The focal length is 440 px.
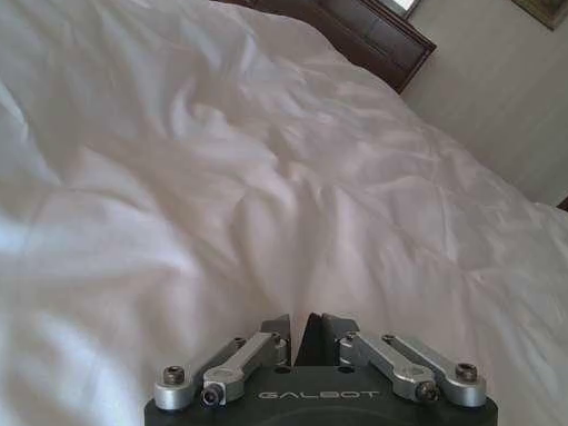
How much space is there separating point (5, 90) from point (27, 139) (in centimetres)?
2.4

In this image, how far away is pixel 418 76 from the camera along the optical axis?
3213 mm

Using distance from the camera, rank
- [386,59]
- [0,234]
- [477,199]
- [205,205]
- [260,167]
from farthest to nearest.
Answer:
[386,59] > [477,199] > [260,167] > [205,205] > [0,234]

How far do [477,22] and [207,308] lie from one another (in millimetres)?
3412

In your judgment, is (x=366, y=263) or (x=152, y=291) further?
(x=366, y=263)

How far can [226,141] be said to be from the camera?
0.370m

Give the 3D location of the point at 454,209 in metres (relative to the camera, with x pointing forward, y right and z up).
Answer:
(0.579, 0.225, 0.004)

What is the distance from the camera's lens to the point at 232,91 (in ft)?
1.653

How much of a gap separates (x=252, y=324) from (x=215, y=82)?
336mm

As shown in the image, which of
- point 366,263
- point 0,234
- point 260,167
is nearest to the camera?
point 0,234

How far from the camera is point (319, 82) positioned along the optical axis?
781 millimetres

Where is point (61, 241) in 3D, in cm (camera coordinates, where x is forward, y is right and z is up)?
(18.7, -9.6, -1.3)

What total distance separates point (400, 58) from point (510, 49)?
0.887m

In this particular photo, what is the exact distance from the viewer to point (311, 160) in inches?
18.36

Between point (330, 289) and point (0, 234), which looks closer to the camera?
point (0, 234)

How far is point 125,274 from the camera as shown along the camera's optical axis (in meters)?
0.187

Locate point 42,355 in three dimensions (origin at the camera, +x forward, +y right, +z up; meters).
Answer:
(0.143, -0.080, -0.048)

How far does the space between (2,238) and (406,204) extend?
0.415 m

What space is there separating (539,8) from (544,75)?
17.00 inches

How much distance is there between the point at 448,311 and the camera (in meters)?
0.331

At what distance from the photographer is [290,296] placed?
0.762 feet

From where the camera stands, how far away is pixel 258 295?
8.48 inches

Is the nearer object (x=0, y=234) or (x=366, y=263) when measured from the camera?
(x=0, y=234)
